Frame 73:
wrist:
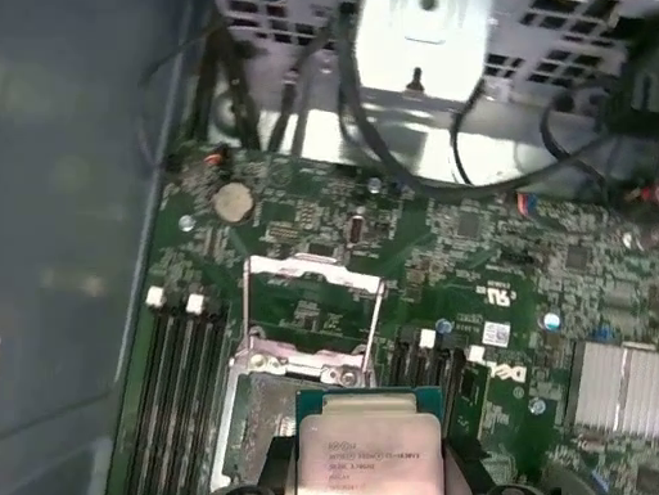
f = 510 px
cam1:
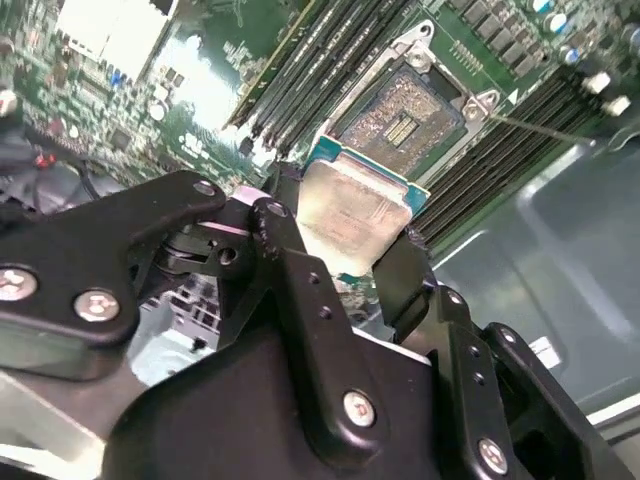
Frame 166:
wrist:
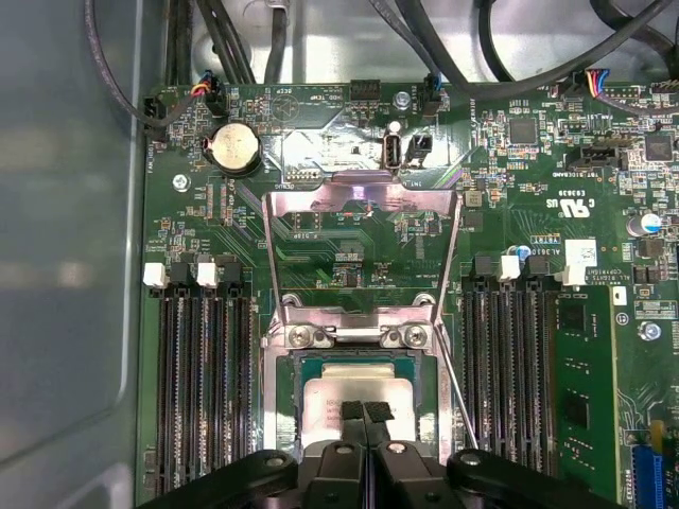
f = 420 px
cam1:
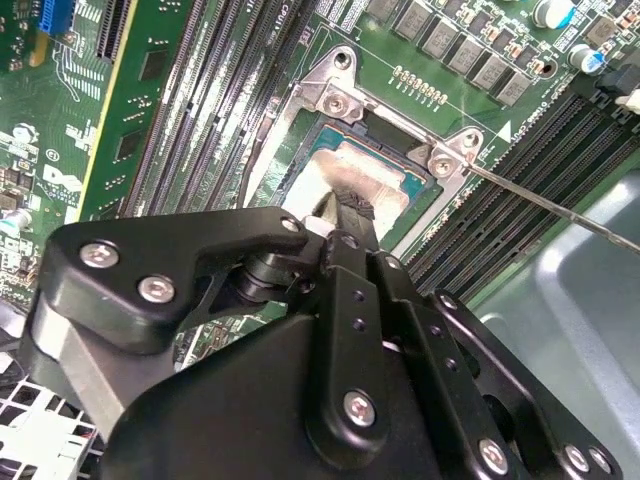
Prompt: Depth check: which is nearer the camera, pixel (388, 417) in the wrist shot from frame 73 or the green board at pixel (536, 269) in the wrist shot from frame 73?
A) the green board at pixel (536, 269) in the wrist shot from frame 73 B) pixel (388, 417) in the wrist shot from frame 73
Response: B

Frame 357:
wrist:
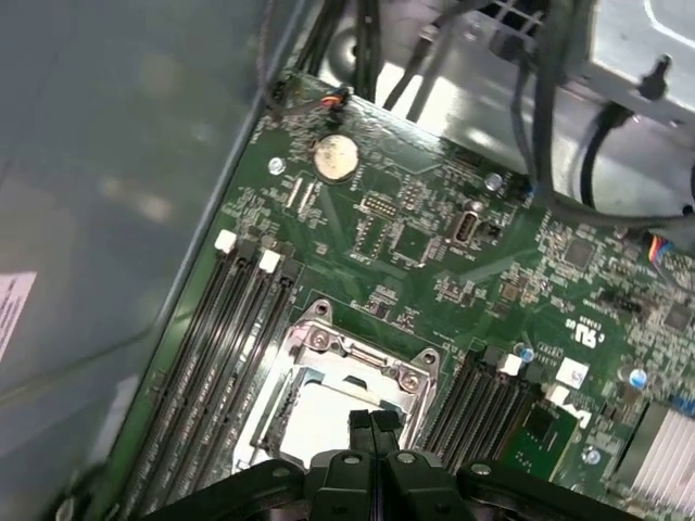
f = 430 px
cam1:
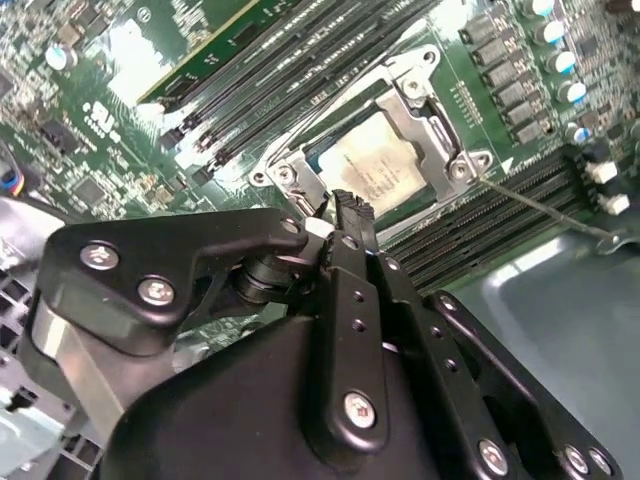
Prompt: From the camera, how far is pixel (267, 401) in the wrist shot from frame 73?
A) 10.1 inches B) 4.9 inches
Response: A

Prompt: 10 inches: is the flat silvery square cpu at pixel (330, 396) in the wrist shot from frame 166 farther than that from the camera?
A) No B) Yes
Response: A

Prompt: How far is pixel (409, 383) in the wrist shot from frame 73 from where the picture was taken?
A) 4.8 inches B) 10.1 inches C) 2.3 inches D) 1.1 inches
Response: B

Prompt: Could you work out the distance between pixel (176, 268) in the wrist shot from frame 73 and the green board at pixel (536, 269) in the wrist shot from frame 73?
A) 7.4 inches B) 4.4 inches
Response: A

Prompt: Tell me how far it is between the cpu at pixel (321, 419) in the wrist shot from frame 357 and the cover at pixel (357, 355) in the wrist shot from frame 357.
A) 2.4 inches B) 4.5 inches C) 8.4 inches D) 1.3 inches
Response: D

